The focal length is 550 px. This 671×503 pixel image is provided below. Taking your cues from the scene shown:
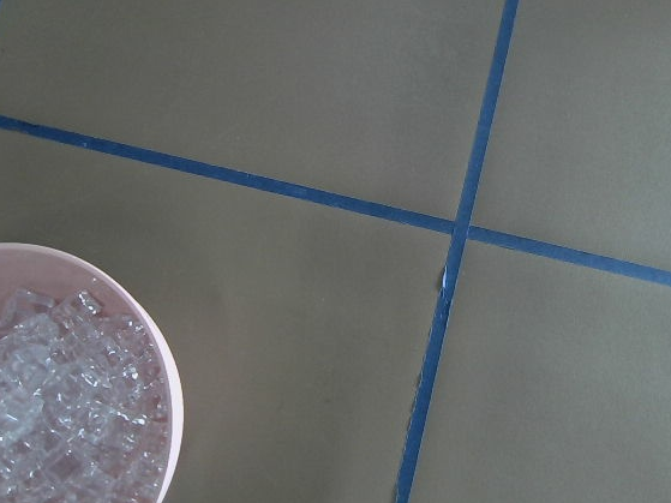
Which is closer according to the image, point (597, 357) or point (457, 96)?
point (597, 357)

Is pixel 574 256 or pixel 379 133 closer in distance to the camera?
pixel 574 256

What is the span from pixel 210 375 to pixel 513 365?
0.209 m

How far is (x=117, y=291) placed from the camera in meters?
0.310

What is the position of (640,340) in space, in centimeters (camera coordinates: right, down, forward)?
(21.1, 6.1, 37.7)

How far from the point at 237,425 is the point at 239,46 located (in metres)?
0.285

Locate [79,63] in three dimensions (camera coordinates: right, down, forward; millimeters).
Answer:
(-201, -148, 441)

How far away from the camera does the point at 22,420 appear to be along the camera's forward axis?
1.114 ft

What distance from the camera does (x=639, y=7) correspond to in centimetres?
42.4

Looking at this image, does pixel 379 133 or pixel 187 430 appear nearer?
pixel 187 430

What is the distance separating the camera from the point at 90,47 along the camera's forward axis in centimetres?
44.3

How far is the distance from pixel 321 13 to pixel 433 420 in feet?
1.045

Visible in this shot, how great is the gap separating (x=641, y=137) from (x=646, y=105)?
0.087 ft

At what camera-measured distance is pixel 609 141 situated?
0.405 meters

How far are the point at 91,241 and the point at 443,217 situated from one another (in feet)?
0.845

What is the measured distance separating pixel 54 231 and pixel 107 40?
0.157 metres

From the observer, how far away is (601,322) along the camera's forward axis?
0.381 metres

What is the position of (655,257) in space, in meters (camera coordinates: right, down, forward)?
(0.228, 0.004, 0.387)

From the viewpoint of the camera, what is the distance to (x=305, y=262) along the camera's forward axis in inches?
15.76

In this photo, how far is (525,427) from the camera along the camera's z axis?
1.215 ft

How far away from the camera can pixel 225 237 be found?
40.7 centimetres
